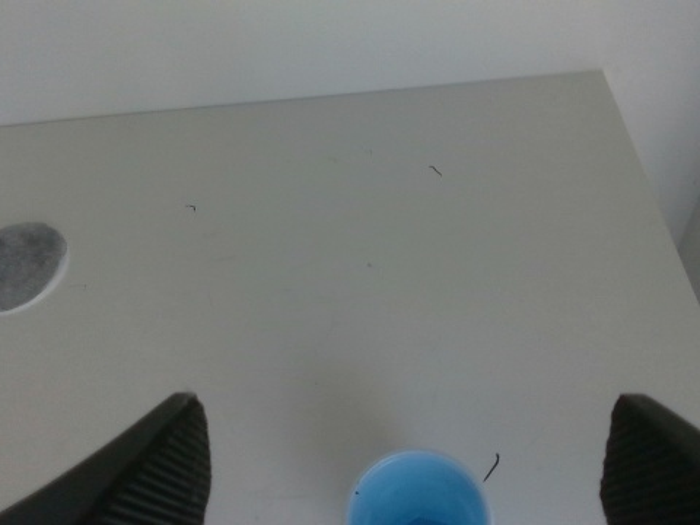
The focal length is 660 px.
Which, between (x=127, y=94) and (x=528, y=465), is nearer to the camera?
(x=528, y=465)

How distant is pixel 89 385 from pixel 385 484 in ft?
0.789

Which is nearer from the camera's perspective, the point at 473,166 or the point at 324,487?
the point at 324,487

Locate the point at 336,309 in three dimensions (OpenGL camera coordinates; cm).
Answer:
(-1.0, -3.5, -48.5)

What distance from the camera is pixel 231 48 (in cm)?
58.6

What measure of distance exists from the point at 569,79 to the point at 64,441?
50.8cm

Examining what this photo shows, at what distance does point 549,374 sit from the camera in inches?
17.00

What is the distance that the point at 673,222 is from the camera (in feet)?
2.575

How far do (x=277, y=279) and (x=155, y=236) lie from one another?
11.7cm

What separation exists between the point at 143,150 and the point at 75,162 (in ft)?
0.207

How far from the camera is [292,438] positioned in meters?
0.431

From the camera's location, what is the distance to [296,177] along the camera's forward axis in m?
0.570

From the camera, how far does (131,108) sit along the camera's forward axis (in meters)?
0.637

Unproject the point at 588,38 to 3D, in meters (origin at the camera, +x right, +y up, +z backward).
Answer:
(0.212, 0.199, -0.581)

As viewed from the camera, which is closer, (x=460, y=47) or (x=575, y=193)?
(x=575, y=193)

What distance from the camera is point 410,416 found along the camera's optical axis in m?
0.428

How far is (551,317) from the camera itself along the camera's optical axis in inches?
17.98

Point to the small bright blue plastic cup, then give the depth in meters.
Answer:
(416, 490), 0.362 meters
